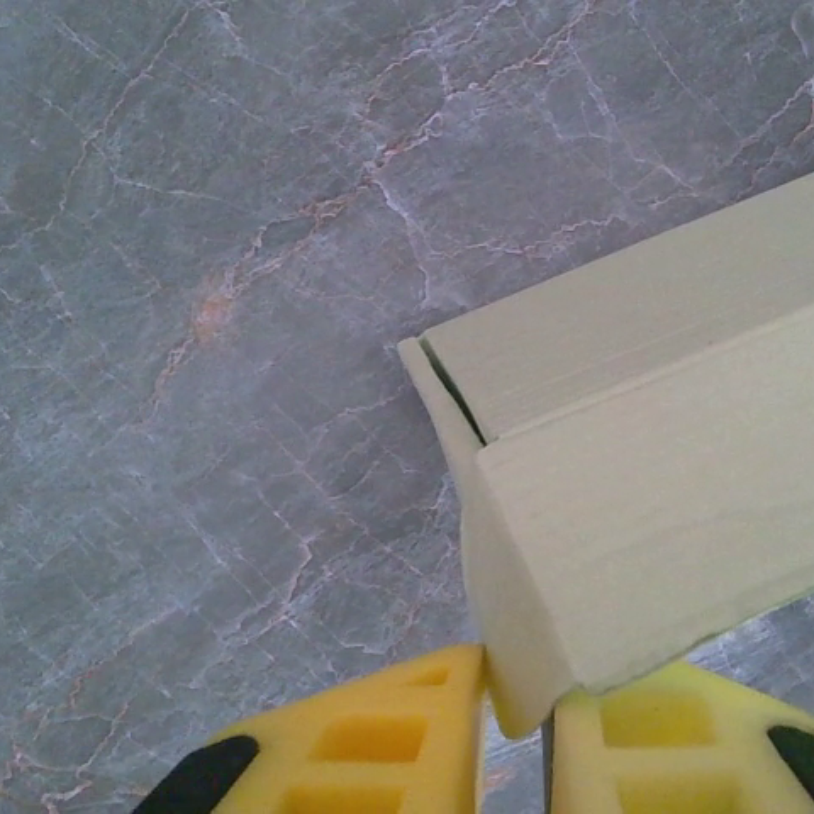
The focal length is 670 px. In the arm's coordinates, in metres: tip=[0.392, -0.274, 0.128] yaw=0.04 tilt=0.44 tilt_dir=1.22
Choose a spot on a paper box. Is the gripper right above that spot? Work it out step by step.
Paper box: at (733, 458)
Spot straight below the gripper: (512, 655)
Error right in the image ≈ 0.033 m
Error up in the image ≈ 0.026 m
Image right, in the arm's axes = (cos(yaw), sin(yaw)) = (cos(0.04), sin(0.04)) = (0.999, 0.040)
Image up, in the arm's axes = (-sin(yaw), cos(yaw)) = (-0.040, 0.999)
Move = error right × image right + error up × image up = 0.033 × (0.999, 0.040) + 0.026 × (-0.040, 0.999) = (0.032, 0.027) m
Goal = tip + move = (0.392, -0.274) + (0.032, 0.027) = (0.424, -0.247) m
Distance to move = √(0.032² + 0.027²) = 0.042 m
Lined up (within 0.02 m)? 0.042 ≥ 0.02, so no
